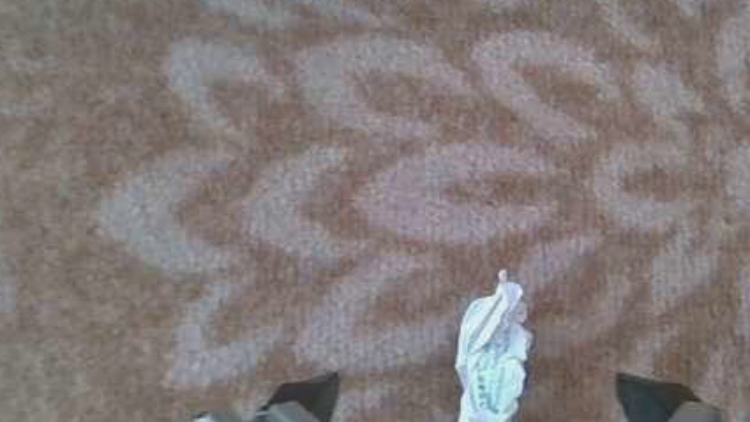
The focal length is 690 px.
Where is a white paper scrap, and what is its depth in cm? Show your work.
Pixel: (489, 361)
Edge pixels: (456, 357), (525, 368)
Size in the image = sqrt((525 - 456)**2 + (368 - 357)**2) = 70 px
True size ~ 2.4 cm
Depth = focal length * true size / size in the image = 690 * 2.4 / 70 = 23.7 cm
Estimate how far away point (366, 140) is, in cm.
25.1
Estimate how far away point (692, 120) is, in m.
0.255
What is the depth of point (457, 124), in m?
0.253
